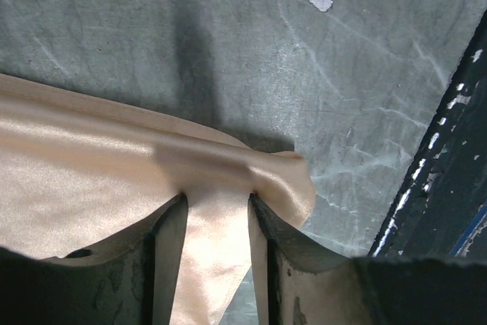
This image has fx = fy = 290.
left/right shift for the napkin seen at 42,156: Left 73 mm
